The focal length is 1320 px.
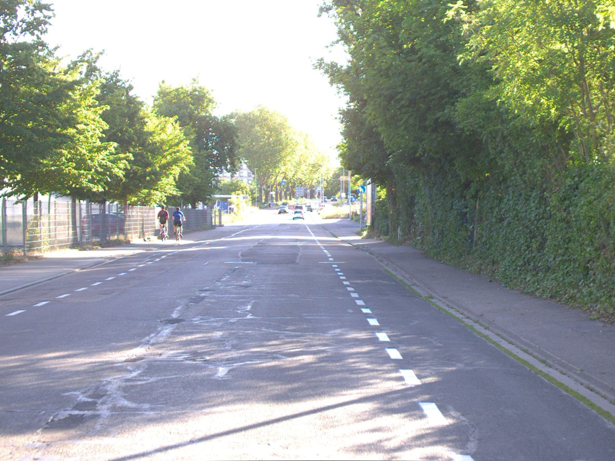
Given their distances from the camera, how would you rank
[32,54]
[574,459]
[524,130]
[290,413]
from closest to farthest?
[574,459], [290,413], [524,130], [32,54]

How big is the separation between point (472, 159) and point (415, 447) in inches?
897

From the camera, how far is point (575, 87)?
2010 cm

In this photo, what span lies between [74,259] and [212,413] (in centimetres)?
2816

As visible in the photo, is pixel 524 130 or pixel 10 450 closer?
pixel 10 450

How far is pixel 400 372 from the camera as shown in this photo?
12061mm

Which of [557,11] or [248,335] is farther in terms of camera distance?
[557,11]

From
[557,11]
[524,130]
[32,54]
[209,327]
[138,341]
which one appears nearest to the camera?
[138,341]

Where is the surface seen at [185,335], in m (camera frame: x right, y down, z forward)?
(-1.42, 1.22, 15.29)

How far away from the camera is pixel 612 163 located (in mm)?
20561

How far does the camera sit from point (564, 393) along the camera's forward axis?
10993 millimetres

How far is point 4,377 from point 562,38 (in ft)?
39.1

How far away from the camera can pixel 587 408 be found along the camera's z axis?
1021 cm

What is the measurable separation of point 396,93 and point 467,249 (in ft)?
26.5

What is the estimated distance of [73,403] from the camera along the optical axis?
10169 mm

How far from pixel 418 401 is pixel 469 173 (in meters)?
26.6

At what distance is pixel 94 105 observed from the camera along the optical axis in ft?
142

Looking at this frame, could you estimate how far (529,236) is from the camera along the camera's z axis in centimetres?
2557

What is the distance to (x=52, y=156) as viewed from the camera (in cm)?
4032

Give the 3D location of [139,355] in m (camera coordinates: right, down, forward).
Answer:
(-1.71, 1.27, 13.48)

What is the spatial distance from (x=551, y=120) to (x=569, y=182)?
1304 mm

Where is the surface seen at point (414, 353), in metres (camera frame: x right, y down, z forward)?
(1.12, 1.28, 13.78)
